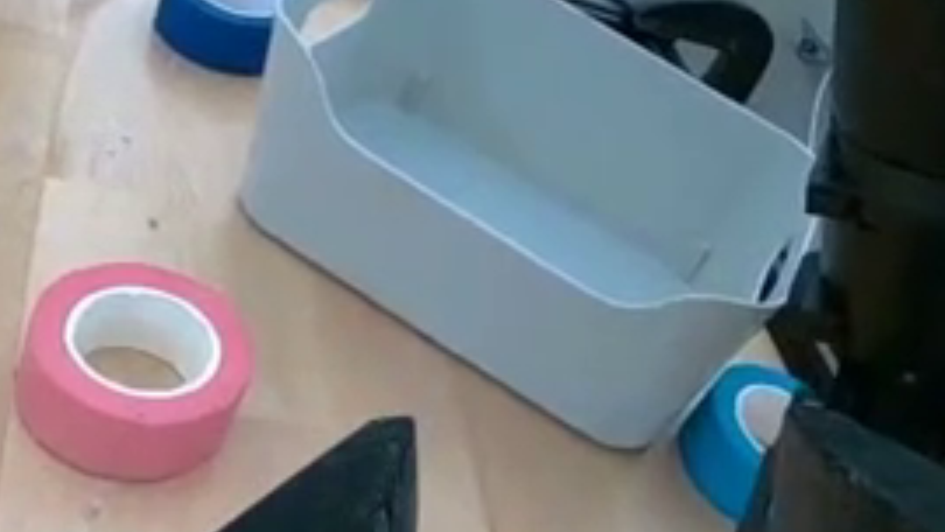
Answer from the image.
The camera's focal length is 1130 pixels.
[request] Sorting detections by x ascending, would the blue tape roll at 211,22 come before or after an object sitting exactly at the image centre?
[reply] Before.
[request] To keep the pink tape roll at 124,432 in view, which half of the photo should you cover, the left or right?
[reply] Right.
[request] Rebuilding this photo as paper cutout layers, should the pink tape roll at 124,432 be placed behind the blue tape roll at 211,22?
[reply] No.
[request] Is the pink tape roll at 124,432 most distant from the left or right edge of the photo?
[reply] Right.
